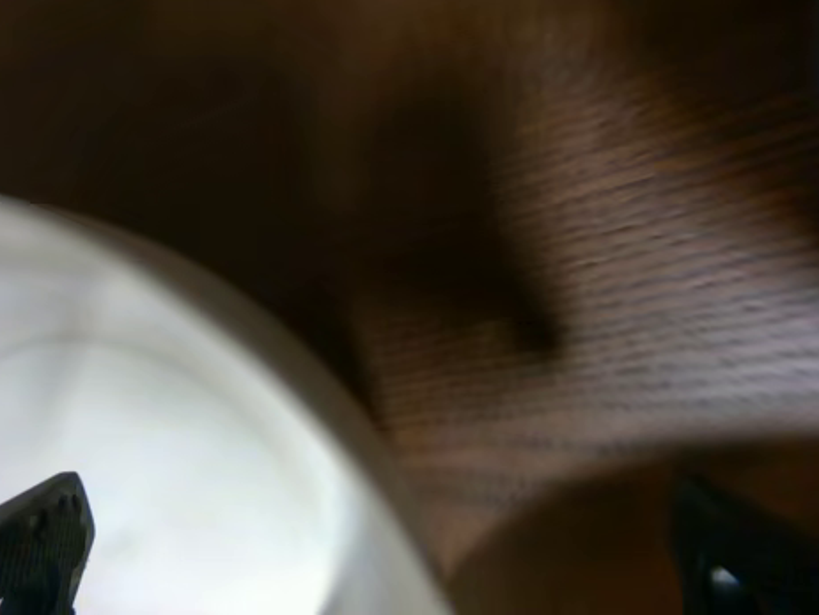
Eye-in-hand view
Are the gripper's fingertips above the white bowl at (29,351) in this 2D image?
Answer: No.
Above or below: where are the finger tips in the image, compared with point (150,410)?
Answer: The finger tips appear below point (150,410) in the image.
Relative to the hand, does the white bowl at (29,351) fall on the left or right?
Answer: I'd say left.
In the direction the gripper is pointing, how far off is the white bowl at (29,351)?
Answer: About 5.8cm, forward only.
